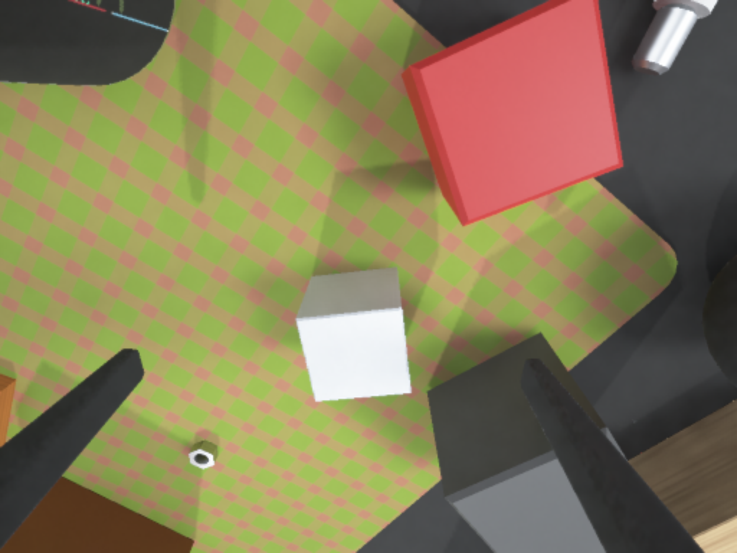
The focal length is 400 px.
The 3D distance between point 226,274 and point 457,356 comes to 0.086m.
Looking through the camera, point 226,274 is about 0.132m away.
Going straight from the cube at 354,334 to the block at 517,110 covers 0.066m.
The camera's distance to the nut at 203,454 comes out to 0.167m.
